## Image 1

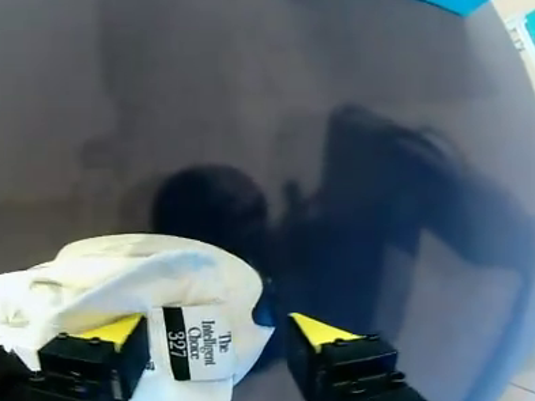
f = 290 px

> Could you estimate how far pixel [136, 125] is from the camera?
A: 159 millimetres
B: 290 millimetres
A: 159 millimetres
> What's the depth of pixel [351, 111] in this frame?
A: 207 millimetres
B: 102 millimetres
A: 207 millimetres
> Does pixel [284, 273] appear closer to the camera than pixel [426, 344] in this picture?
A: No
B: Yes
B: Yes
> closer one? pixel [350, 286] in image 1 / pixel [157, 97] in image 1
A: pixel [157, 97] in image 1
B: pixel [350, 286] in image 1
A: pixel [157, 97] in image 1
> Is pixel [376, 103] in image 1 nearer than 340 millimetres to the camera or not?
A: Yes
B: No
A: Yes
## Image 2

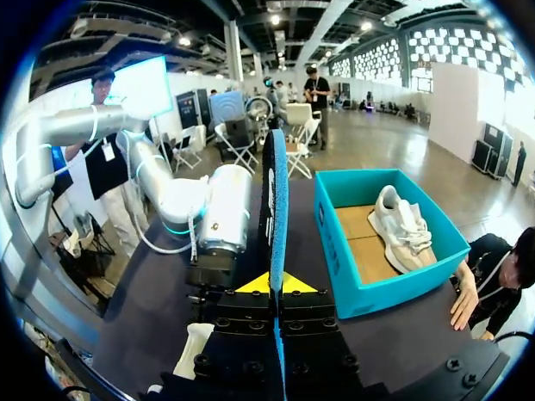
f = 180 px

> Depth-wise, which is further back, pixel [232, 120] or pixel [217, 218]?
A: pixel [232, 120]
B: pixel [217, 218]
A: pixel [232, 120]
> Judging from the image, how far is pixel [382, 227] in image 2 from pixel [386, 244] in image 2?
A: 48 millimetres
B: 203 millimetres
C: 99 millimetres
A: 48 millimetres
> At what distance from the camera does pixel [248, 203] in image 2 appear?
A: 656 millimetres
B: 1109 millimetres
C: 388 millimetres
C: 388 millimetres
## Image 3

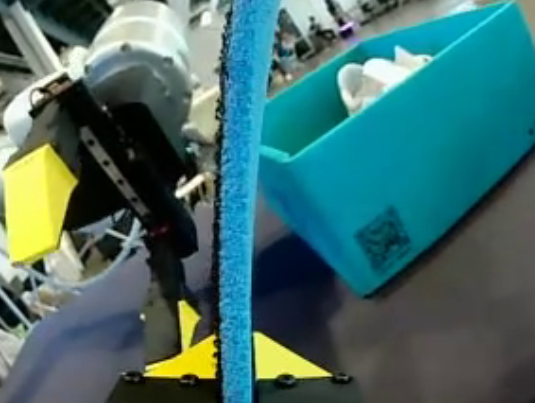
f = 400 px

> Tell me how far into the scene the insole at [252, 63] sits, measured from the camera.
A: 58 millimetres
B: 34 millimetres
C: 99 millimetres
A: 58 millimetres
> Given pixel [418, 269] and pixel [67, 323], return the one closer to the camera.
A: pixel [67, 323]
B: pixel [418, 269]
B: pixel [418, 269]
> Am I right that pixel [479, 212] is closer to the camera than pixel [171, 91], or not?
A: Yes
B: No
B: No
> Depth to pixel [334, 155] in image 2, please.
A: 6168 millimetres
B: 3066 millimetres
B: 3066 millimetres
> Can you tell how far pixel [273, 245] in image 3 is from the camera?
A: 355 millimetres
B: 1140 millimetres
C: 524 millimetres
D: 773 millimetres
C: 524 millimetres
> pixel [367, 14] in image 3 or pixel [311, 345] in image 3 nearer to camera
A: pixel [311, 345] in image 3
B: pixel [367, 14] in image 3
A: pixel [311, 345] in image 3
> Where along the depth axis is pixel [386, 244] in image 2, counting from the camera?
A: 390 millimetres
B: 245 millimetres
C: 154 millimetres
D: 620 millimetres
A: 390 millimetres
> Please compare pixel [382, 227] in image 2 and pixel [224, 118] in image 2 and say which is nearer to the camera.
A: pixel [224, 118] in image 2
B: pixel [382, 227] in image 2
B: pixel [382, 227] in image 2
